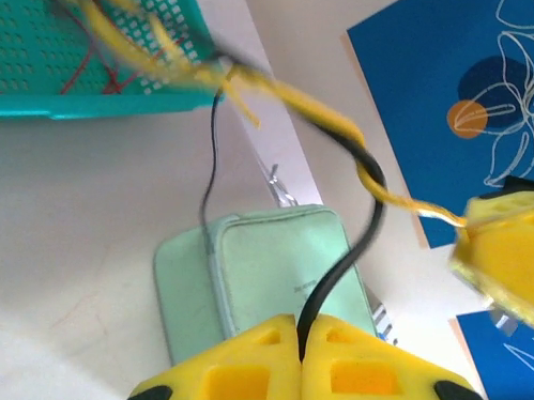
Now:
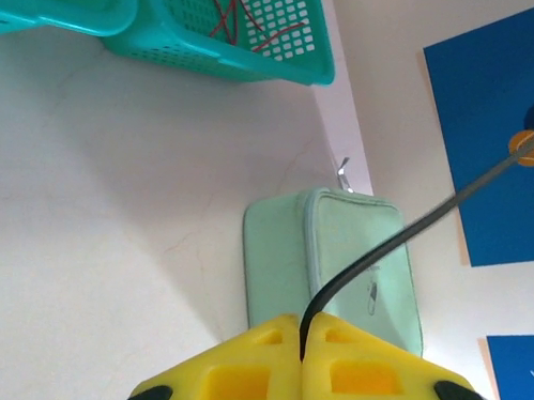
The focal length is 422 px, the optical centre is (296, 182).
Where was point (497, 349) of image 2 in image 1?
[468, 327]
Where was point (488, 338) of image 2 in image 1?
[458, 317]
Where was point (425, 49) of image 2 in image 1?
[349, 31]
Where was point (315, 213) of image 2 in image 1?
[219, 249]
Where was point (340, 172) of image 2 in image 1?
[273, 181]
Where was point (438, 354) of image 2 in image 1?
[413, 340]
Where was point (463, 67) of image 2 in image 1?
[390, 44]
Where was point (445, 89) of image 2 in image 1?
[375, 69]
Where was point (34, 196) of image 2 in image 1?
out of view
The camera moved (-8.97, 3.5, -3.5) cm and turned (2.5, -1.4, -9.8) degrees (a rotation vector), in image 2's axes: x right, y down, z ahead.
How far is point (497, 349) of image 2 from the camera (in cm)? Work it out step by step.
Same point in image 1: (468, 327)
Lens distortion: small
With the camera's turn undone = (468, 327) rotated by (-2.5, 1.4, 9.8) degrees = (454, 378)
Parallax in x = 454 - 497 = -43 px
Pixels from centre = 454 - 296 = 158 px
Depth = (focal length * move right - pixels from centre * move ahead) / parallax = (422 * (-8.97) - 158 * (-3.5)) / (-43) = (-3785.34 - (-553)) / (-43) = -3232.34 / (-43) = 75.2 cm
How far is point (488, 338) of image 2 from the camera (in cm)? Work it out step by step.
Same point in image 1: (458, 317)
Lens distortion: small
With the camera's turn undone = (458, 317) rotated by (-2.5, 1.4, 9.8) degrees = (445, 366)
Parallax in x = 445 - 488 = -43 px
Pixels from centre = 445 - 296 = 149 px
Depth = (focal length * move right - pixels from centre * move ahead) / parallax = (422 * (-8.97) - 149 * (-3.5)) / (-43) = (-3785.34 - (-521.5)) / (-43) = -3263.84 / (-43) = 75.9 cm
